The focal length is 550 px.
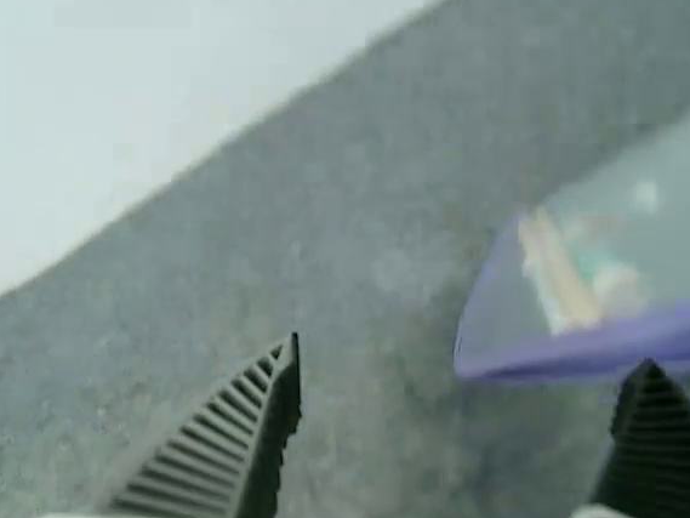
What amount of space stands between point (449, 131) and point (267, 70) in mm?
175

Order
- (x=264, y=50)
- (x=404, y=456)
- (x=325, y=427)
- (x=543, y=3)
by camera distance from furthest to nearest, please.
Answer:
(x=543, y=3) > (x=264, y=50) > (x=325, y=427) > (x=404, y=456)

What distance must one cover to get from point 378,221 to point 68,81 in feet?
0.83

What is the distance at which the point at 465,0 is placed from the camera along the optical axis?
557mm

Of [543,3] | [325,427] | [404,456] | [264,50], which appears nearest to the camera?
[404,456]

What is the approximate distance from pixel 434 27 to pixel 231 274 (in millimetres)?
323

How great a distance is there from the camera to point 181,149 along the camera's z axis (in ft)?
1.61

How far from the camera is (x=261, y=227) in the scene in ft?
1.44

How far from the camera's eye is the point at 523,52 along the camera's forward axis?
481 millimetres

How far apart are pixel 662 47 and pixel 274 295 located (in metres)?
0.36

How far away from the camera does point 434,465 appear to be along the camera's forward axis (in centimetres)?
29.3

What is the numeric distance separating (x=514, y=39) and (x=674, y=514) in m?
0.50

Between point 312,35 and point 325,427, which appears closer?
point 325,427

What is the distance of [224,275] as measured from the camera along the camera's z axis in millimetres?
419

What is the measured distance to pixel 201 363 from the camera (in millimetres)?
377

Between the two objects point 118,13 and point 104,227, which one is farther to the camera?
point 104,227

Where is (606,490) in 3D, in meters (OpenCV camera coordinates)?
(0.036, 0.031, 0.075)

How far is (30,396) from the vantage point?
0.40 m

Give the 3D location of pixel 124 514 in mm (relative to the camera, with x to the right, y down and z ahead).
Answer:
(-32, 37, 79)

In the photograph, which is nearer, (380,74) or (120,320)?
(120,320)

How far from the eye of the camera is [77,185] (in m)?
0.46

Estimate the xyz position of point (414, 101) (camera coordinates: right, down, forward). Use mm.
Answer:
(61, -139, 482)

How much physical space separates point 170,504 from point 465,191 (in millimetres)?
353
